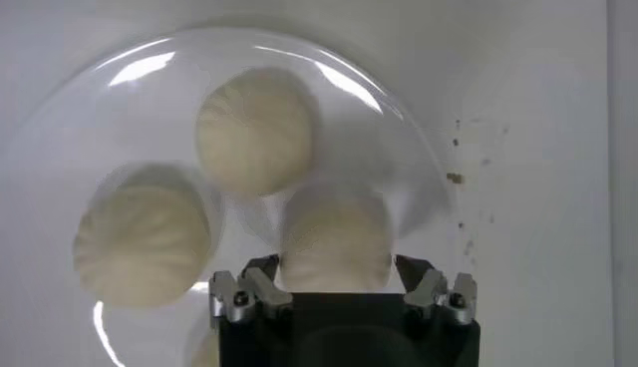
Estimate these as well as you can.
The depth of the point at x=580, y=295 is 277mm.
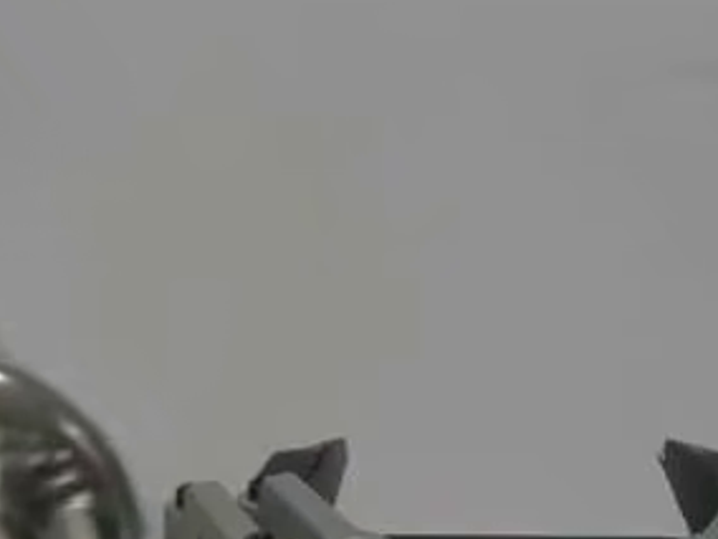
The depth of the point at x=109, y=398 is 694mm.
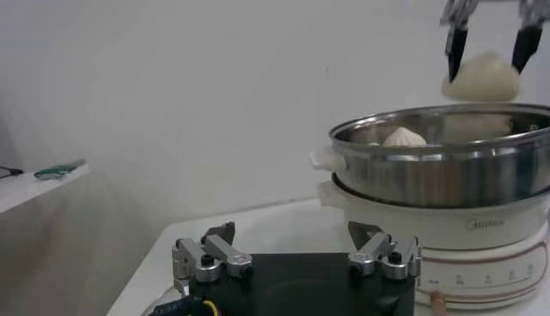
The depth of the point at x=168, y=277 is 523mm.
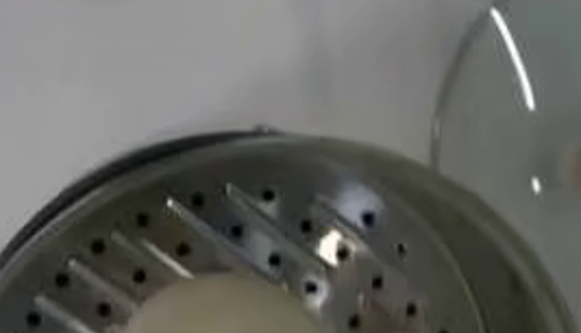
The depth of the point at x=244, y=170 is 347mm.
